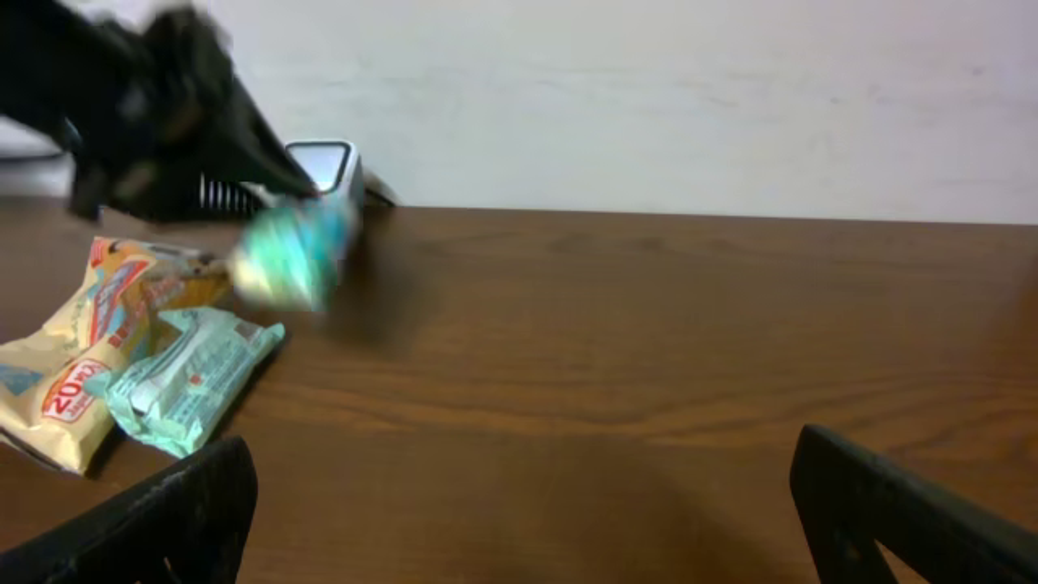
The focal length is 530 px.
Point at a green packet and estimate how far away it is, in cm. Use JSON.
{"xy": [171, 395], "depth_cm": 30.2}
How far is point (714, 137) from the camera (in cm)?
55.1
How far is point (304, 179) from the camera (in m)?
0.312
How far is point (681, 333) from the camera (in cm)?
40.2
